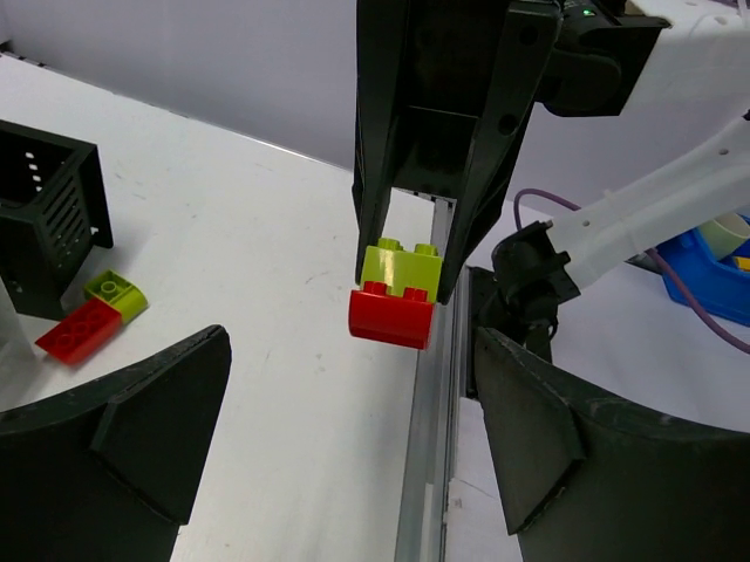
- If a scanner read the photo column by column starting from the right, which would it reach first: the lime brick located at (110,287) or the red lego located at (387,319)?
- The red lego
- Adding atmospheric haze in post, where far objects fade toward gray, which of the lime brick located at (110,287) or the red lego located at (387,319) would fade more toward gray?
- The lime brick
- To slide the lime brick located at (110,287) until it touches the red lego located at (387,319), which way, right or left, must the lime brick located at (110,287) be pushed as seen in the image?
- Right
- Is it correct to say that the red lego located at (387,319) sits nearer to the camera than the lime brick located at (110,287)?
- Yes
